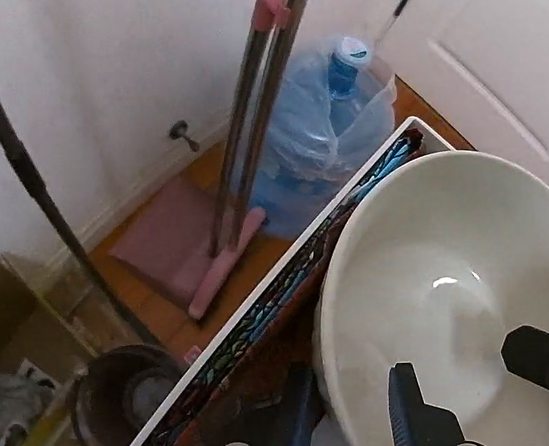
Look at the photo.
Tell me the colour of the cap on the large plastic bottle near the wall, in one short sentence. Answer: The bottle's cap is blue and white.
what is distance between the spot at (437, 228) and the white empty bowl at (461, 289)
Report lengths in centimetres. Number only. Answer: 2.9
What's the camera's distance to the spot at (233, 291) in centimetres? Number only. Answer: 81.6
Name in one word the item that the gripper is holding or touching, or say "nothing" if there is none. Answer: Bowl
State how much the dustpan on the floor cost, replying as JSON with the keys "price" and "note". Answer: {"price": null, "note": "The photo can't show what the dustpan cost, so I can't tell."}
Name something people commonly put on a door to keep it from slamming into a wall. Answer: A doorstop
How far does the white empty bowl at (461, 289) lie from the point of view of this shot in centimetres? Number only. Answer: 15.5
